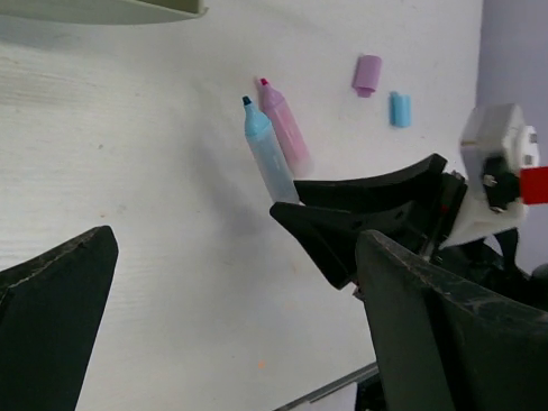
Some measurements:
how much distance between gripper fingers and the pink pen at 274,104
0.258 m
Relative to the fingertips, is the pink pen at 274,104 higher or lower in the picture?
higher
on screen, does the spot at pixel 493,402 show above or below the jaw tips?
below
